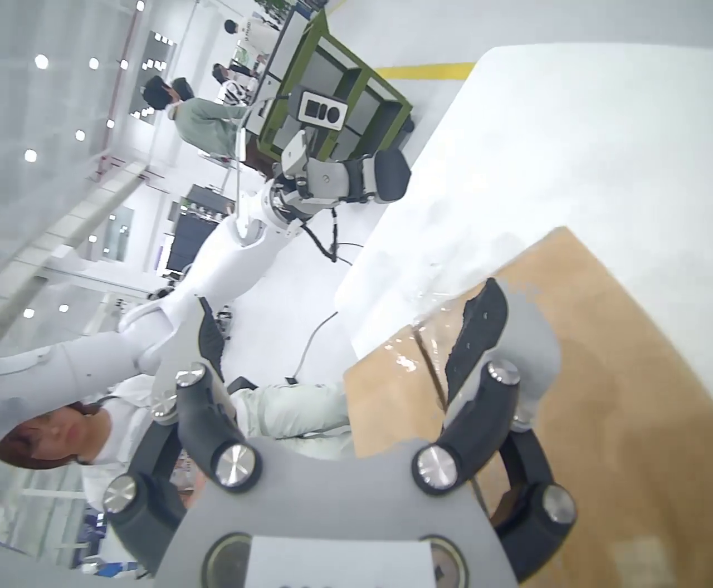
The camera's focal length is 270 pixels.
I'm checking: the surface at (174,321) further than 0.17 meters from the camera? Write 1 for yes and 0 for no.
Answer: 1
Is the surface at (455,157) more distant from the camera than 0.19 meters? Write 1 for yes and 0 for no.
Answer: 1
Compare the depth of the box located at (602,390) and the surface at (288,255). Which is farther?
Answer: The surface at (288,255).
Is the surface at (341,141) at less than 0.7 meters from the camera? Write 1 for yes and 0 for no.
Answer: 0
Which of the surface at (565,322) and the surface at (431,293) is at the front, depth-wise?
Answer: The surface at (565,322).
I'd like to know the distance between the box located at (602,390) and the surface at (455,157). (Unit: metres)
Answer: 0.445 meters.
